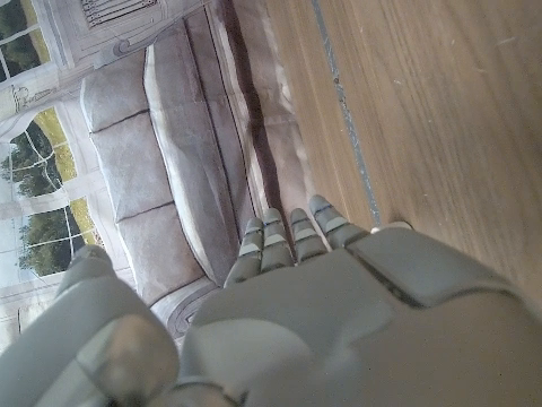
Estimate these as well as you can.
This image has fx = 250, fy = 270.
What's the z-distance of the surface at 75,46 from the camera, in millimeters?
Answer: 599mm.
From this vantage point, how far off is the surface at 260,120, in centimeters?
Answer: 56.1cm.
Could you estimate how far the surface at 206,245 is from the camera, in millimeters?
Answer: 523mm.
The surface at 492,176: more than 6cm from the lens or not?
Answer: Yes.
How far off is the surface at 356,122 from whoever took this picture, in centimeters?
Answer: 28.6cm.
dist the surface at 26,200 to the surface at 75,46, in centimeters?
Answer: 37.7cm.
